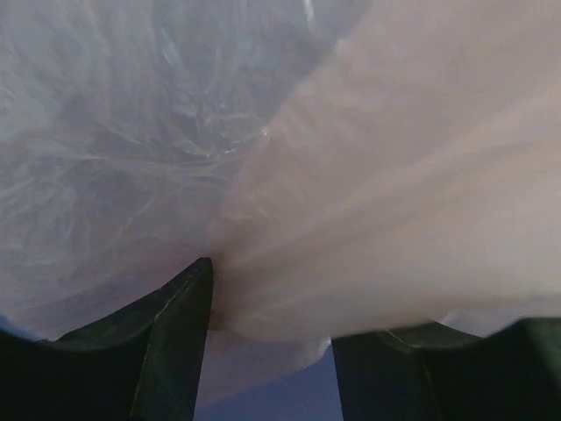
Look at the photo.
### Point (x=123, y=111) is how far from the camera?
I'd estimate 13.7 cm.

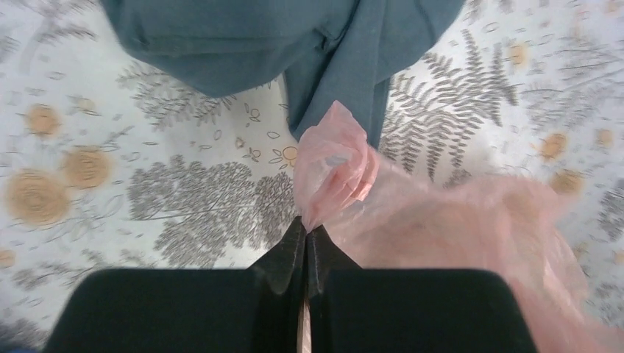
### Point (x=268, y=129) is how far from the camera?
I'd estimate 22.3 cm.

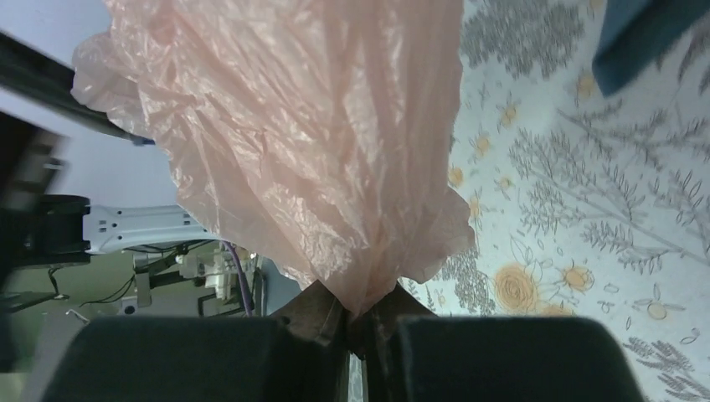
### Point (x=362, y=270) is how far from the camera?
I'd estimate 9.0 cm.

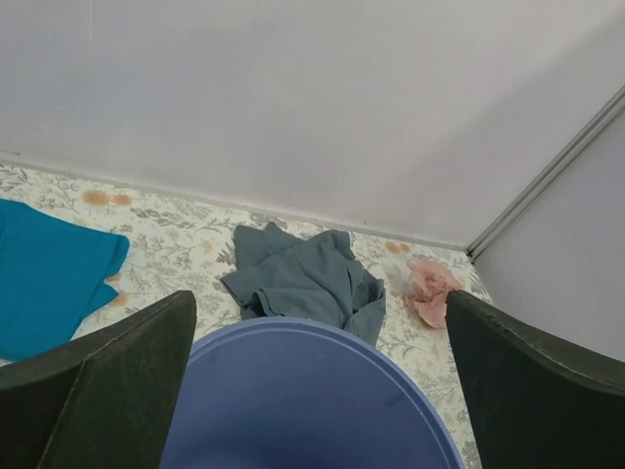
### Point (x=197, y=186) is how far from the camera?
I'd estimate 81.0 cm.

